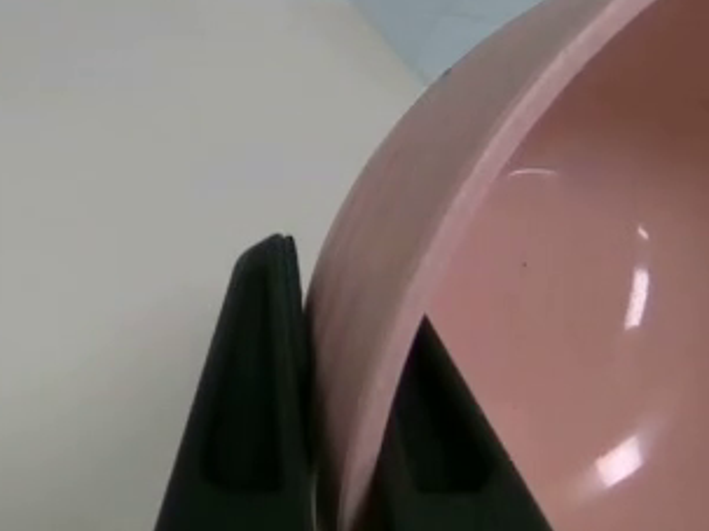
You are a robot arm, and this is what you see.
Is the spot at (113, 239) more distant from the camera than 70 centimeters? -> no
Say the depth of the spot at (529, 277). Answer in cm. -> 15.7 centimeters
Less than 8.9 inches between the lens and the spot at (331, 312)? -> yes
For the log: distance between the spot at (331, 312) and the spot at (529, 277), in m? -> 0.074 meters
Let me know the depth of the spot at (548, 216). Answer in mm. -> 158 millimeters
